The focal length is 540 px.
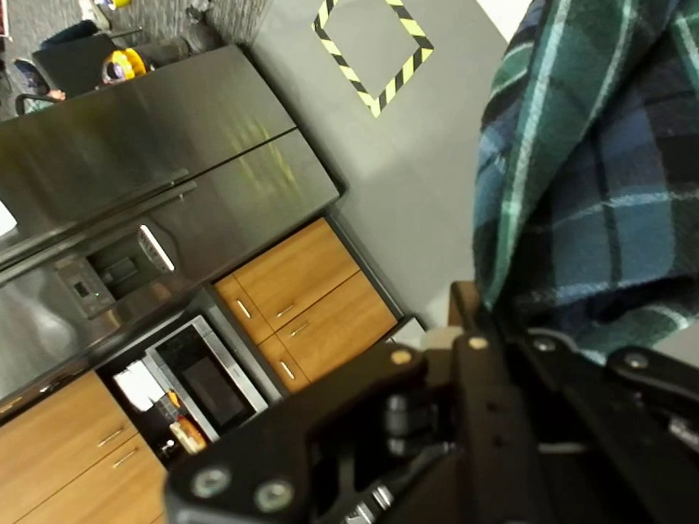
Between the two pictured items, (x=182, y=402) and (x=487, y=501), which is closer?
(x=487, y=501)

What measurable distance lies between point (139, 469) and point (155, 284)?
788 mm

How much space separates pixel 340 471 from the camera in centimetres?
10.3

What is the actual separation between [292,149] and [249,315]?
84.5 centimetres

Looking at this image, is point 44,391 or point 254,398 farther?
point 254,398

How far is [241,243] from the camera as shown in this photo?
8.051ft

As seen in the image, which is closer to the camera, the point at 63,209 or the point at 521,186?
the point at 521,186

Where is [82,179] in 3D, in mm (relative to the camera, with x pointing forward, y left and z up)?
(2130, 1005, 313)

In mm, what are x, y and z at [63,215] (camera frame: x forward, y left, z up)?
(2049, 1035, 171)

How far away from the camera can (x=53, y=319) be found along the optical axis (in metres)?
1.938

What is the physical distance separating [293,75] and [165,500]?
2.799 m

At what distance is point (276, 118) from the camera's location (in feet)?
8.973

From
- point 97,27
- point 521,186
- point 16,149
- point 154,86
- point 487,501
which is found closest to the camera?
point 487,501

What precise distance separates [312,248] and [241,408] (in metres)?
0.874

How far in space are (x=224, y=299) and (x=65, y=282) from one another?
72.1cm

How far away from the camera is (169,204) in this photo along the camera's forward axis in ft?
7.545

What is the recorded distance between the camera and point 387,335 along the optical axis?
288.7 centimetres

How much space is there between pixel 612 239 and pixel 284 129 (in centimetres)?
269.7

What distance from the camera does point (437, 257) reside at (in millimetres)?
2622

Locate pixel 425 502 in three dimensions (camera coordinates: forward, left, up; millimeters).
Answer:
(82, -12, -37)

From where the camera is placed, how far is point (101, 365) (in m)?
2.504

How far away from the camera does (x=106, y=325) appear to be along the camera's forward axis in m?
2.025

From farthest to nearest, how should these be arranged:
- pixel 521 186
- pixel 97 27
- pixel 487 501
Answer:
pixel 97 27, pixel 521 186, pixel 487 501
